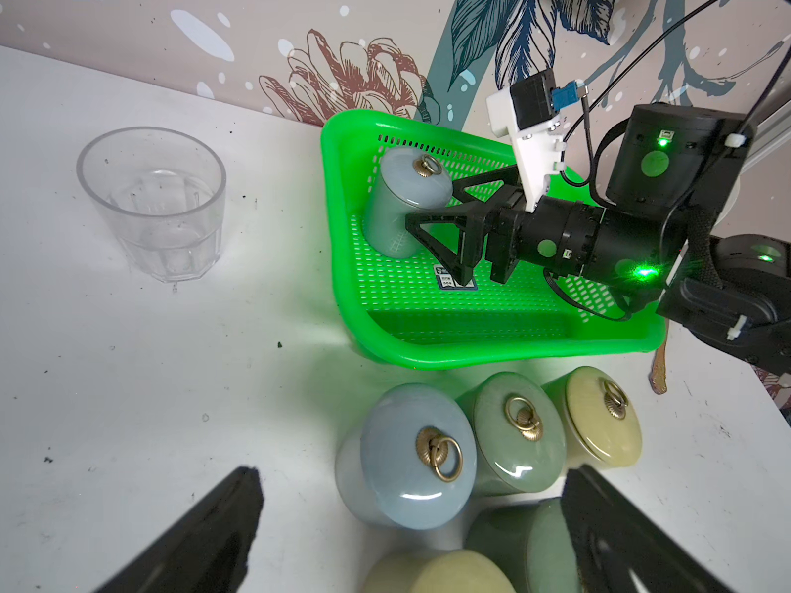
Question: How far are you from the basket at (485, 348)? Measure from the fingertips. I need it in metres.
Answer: Looks like 0.170 m.

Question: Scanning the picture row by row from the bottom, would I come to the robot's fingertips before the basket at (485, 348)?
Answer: Yes.

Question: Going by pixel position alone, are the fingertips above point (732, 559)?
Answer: Yes.

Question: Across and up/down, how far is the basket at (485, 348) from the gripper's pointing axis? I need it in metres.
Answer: It's 0.055 m to the right and 0.065 m down in the gripper's frame.

